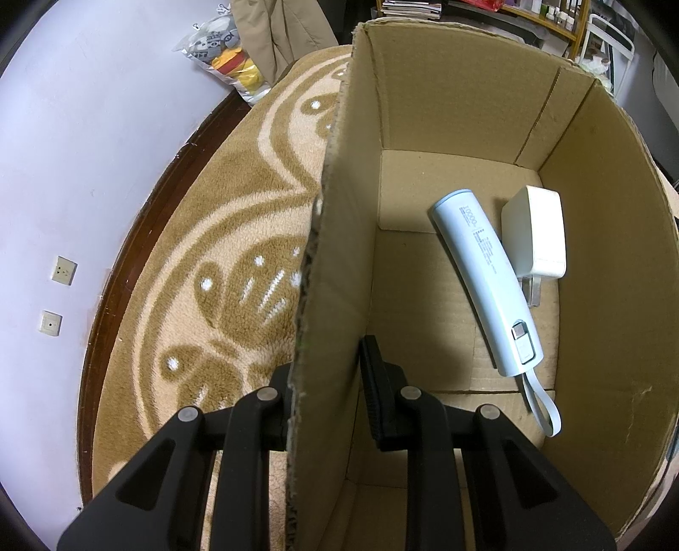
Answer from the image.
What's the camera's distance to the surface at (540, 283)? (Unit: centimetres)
11.0 cm
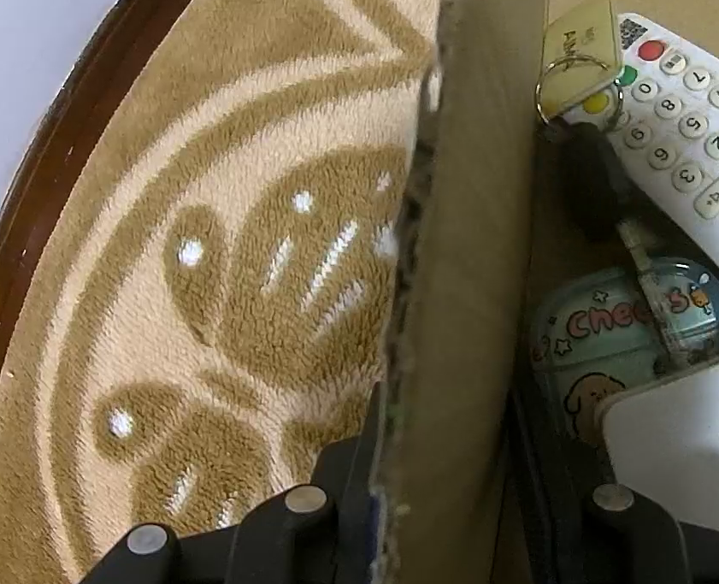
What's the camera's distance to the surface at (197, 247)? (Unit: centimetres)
19.8 cm
